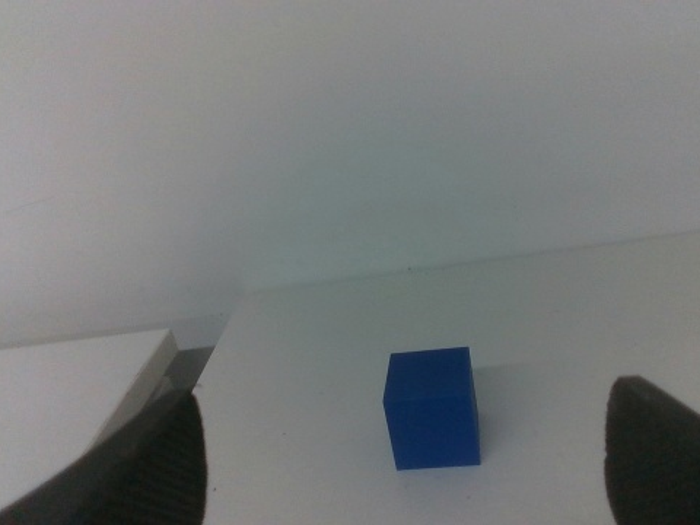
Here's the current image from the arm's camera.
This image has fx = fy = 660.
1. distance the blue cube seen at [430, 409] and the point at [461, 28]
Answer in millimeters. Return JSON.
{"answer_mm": 330}
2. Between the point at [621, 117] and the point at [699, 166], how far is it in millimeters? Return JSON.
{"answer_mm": 86}
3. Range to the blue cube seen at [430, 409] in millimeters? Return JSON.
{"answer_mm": 370}
